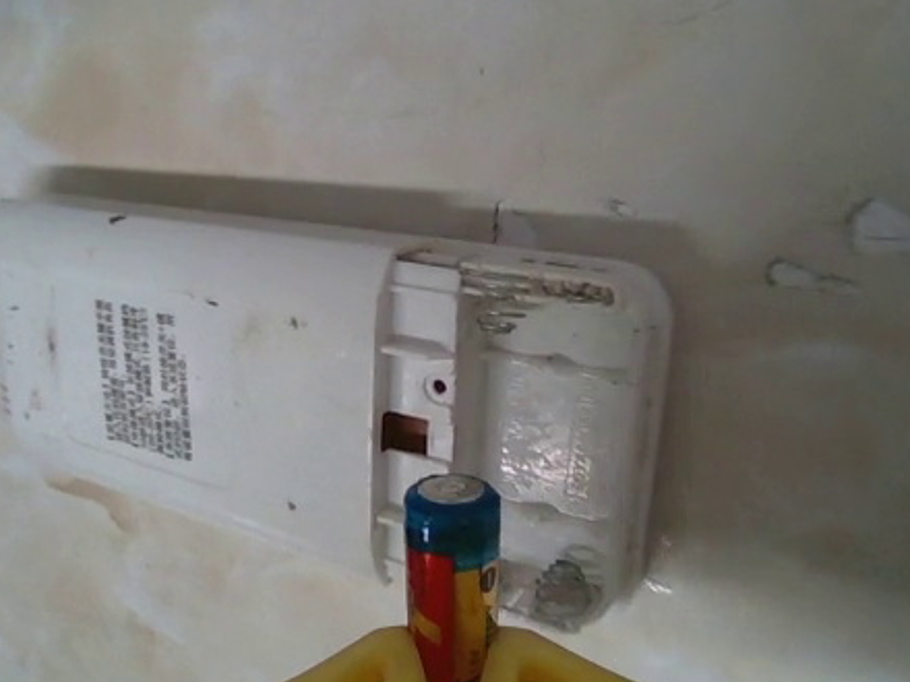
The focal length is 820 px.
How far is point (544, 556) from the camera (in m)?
0.116
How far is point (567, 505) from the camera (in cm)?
11.4
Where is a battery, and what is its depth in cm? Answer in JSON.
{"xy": [451, 559], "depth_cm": 8.2}
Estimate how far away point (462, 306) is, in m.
0.109
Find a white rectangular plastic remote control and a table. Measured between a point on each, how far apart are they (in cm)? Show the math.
White rectangular plastic remote control: at (193, 373), depth ≈ 13.0 cm
Table: at (855, 114), depth ≈ 9.5 cm
Offset across the image ≈ 9.3 cm
Depth offset = 13.0 - 9.5 = 3.5 cm
Straight-line distance = sqrt(offset across the image^2 + depth offset^2) = sqrt(9.3^2 + 3.5^2) = 9.9 cm
